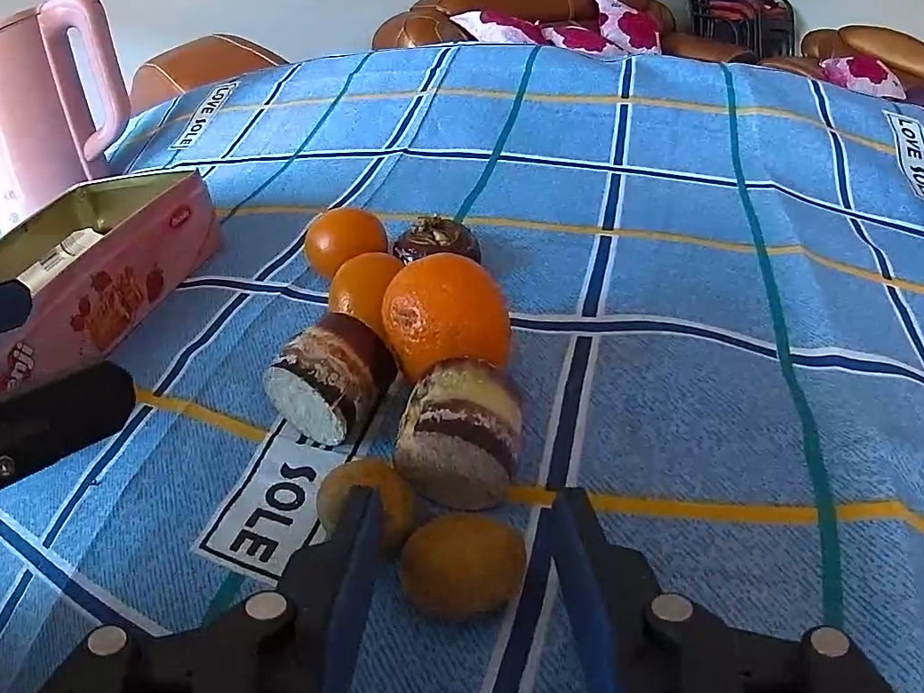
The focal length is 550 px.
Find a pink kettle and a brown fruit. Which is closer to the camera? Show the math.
Pink kettle: at (39, 144), depth ≈ 36.2 cm
Brown fruit: at (464, 565), depth ≈ 11.5 cm
Compare the depths: 11.5 < 36.2
Closer to the camera: brown fruit
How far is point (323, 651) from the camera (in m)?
0.070
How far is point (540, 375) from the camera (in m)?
0.186
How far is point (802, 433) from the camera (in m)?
0.145
